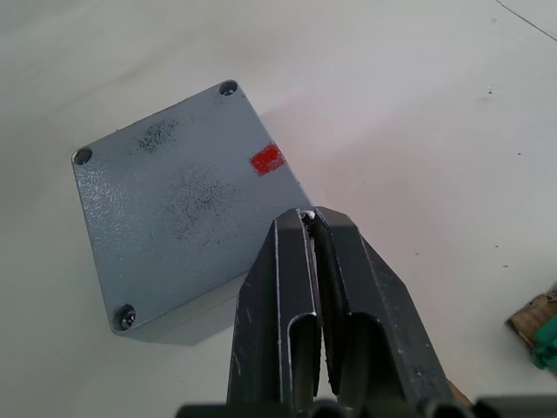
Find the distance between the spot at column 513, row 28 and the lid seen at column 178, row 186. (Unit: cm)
23.8
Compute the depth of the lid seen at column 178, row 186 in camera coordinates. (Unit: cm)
11.6
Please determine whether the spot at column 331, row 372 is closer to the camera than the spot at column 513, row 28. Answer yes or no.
yes
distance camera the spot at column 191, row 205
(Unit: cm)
11.2
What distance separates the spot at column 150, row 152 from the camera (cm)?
12.6
